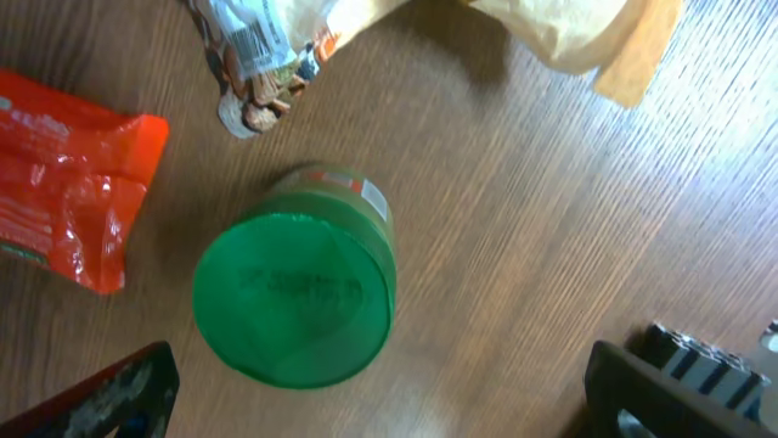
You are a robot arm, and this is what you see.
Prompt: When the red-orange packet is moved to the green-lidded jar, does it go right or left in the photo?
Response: right

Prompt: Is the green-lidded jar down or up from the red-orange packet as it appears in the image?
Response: down

